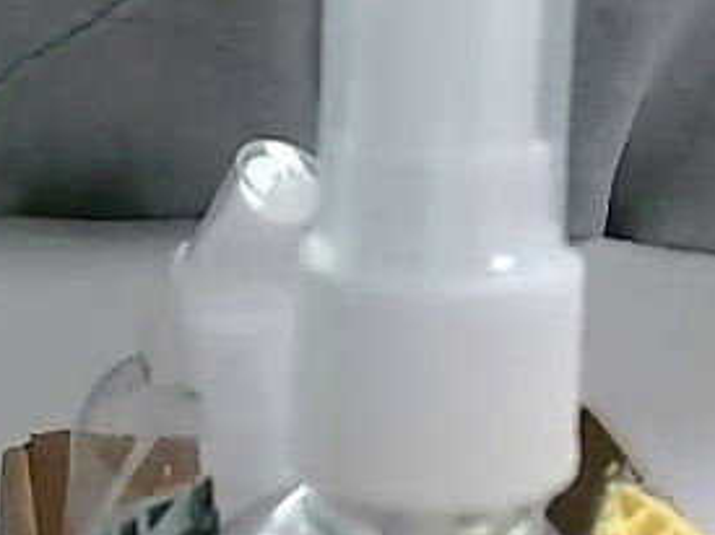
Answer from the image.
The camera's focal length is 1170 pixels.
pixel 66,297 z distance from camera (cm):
43
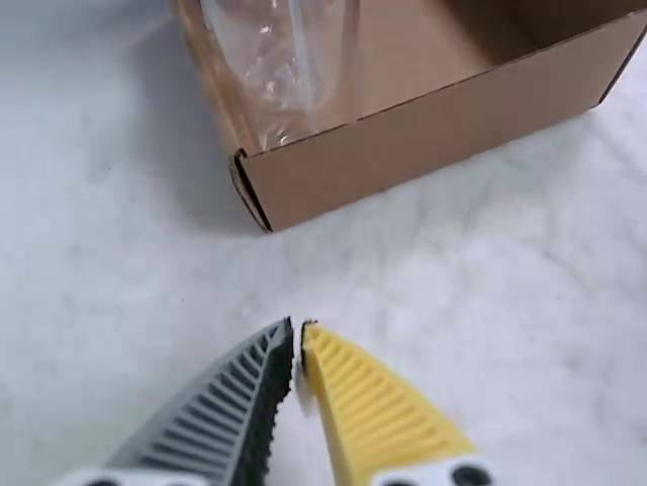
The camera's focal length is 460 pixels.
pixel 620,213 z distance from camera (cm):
17
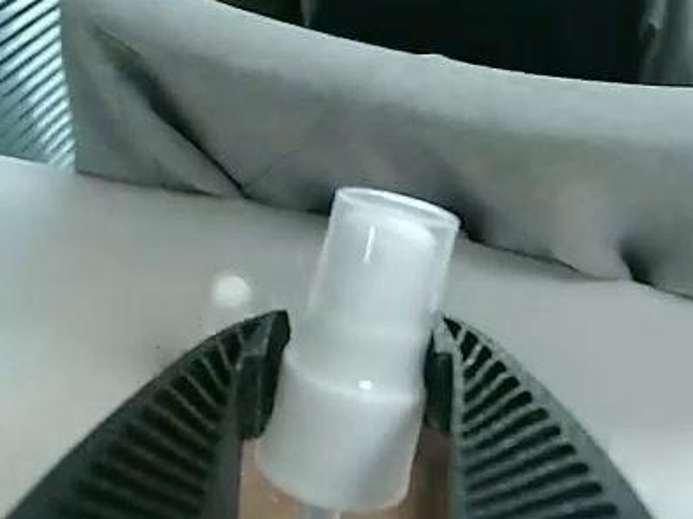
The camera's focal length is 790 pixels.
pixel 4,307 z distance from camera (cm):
51
